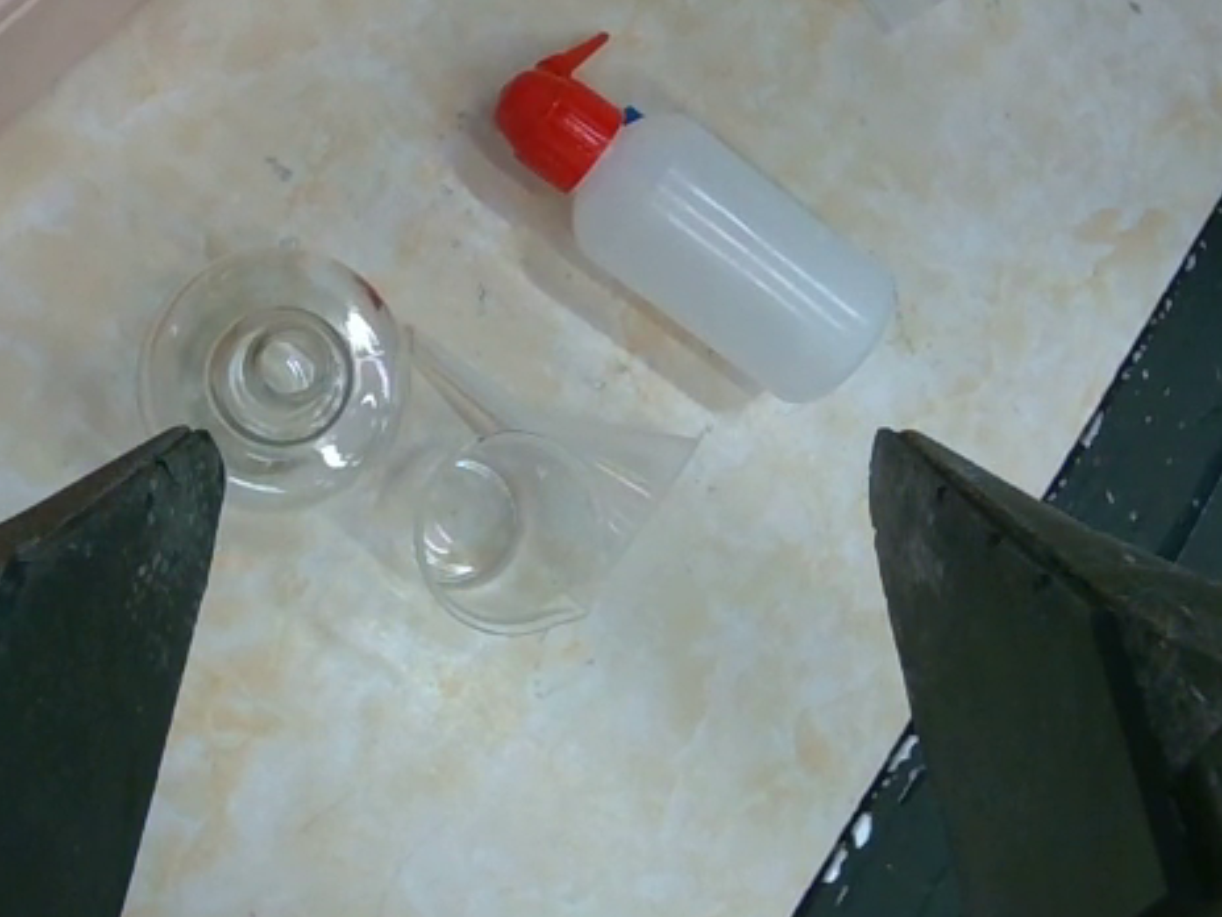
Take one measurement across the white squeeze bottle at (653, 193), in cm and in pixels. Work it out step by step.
Actual size ≈ 15.0 cm
Edges: (517, 79), (858, 365)
Apparent size = √((858 - 517)² + (365 - 79)²) = 445 px
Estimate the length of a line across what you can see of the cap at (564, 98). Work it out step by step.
Actual size ≈ 3.5 cm
Edges: (536, 70), (610, 144)
Apparent size = √((610 - 536)² + (144 - 70)²) = 105 px
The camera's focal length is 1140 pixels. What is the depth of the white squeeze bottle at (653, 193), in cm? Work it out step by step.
Depth = focal length × actual size / apparent size = 1140 × 15.0 / 445 = 38.4 cm
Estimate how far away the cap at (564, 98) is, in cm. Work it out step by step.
Depth = focal length × actual size / apparent size = 1140 × 3.5 / 105 = 38.0 cm
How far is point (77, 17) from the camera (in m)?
0.321
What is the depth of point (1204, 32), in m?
0.520
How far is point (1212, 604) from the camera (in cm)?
9.0
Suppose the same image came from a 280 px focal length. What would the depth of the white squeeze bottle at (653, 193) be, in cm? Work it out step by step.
Depth = focal length × actual size / apparent size = 280 × 15.0 / 445 = 9.4 cm
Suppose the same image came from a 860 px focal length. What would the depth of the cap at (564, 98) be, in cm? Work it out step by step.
Depth = focal length × actual size / apparent size = 860 × 3.5 / 105 = 28.7 cm
